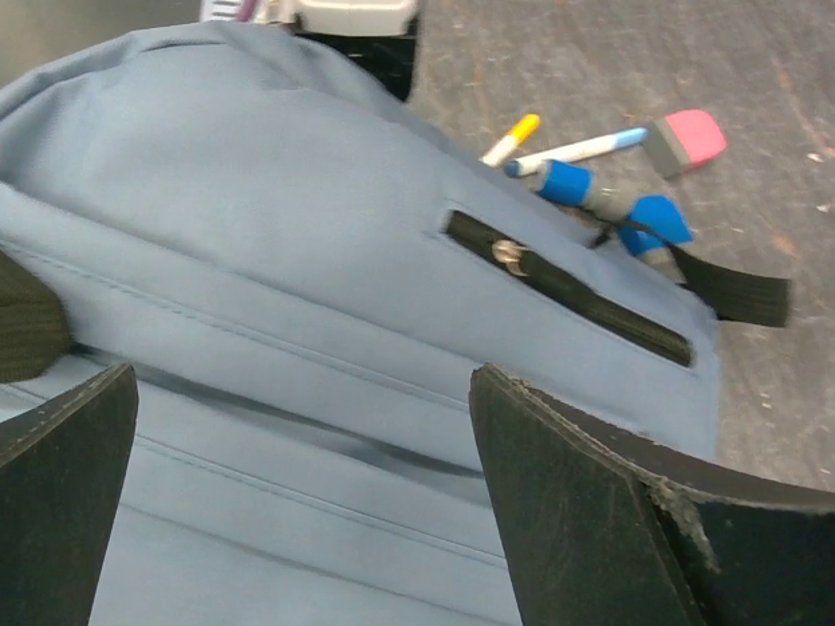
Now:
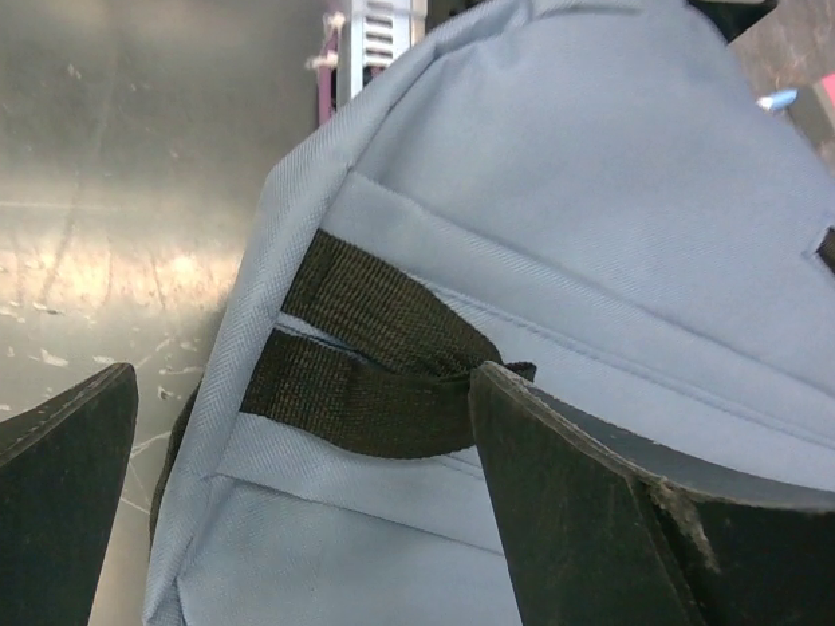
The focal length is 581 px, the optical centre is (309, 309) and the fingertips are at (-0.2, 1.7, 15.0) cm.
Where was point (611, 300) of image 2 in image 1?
[212, 270]
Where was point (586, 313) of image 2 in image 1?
[184, 279]
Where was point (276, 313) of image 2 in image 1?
out of view
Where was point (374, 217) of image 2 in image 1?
out of view
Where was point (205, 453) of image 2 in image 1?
out of view
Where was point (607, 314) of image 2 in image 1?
[207, 281]
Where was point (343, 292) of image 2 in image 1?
out of view
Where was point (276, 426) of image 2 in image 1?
out of view
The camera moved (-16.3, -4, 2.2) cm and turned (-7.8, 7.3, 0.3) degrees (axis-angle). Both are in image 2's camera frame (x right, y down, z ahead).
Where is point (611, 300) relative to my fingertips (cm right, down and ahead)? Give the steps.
Match in image 1: (212, 270)
Lens distortion: small
With the camera's turn undone = (212, 270) rotated by (7.8, -7.3, -0.3) degrees = (131, 187)
Shift in x = 131 - 611 = -480 px
Pixels from centre = 131 - 309 = -178 px
Depth = (focal length * move right - pixels from centre * move ahead) / shift = (581 * (-16.3) - (-178) * 2.2) / (-480) = (-9470.3 - (-391.6)) / (-480) = -9078.7 / (-480) = 18.9 cm
Right of the camera = (x - centre x) * depth / focal length = (611 - 309) * 18.9 / 581 = 9.8 cm
Down from the camera = (y - centre y) * depth / focal length = (300 - 309) * 18.9 / 581 = -0.3 cm
Offset = (right, down, depth) - fingertips = (9.8, -0.3, 18.9) - (-0.2, 1.7, 15.0) = (10.0, -2.0, 3.9) cm
Would the fingertips close on that exact spot? no
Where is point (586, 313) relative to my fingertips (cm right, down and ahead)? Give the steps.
Match in image 1: (184, 279)
Lens distortion: small
With the camera's turn undone = (184, 279) rotated by (7.8, -7.3, -0.3) degrees = (101, 197)
Shift in x = 101 - 586 = -485 px
Pixels from centre = 101 - 309 = -208 px
Depth = (focal length * move right - pixels from centre * move ahead) / shift = (581 * (-16.3) - (-208) * 2.2) / (-485) = (-9470.3 - (-457.6)) / (-485) = -9012.7 / (-485) = 18.6 cm
Right of the camera = (x - centre x) * depth / focal length = (586 - 309) * 18.6 / 581 = 8.9 cm
Down from the camera = (y - centre y) * depth / focal length = (313 - 309) * 18.6 / 581 = 0.1 cm
Offset = (right, down, depth) - fingertips = (8.9, 0.1, 18.6) - (-0.2, 1.7, 15.0) = (9.1, -1.6, 3.6) cm
Would the fingertips close on that exact spot? no
